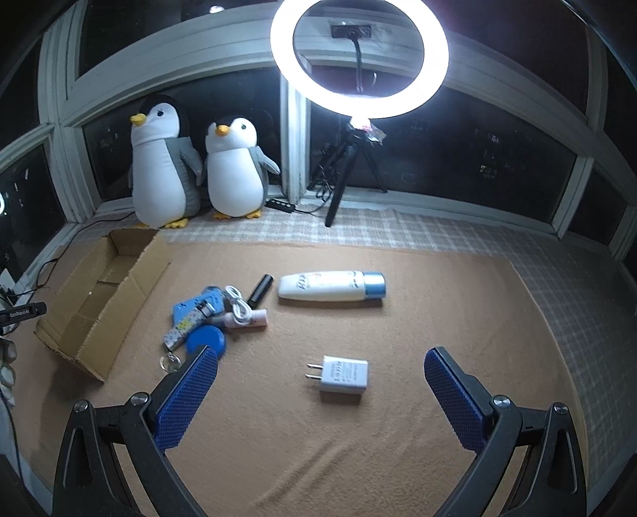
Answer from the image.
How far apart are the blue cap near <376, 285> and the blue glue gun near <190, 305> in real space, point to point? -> 0.251 meters
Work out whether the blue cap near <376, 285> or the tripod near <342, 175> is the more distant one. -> the tripod
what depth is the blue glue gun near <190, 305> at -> 0.297 meters
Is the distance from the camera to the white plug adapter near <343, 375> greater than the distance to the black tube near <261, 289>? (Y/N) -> N
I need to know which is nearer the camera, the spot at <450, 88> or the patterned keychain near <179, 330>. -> the patterned keychain near <179, 330>
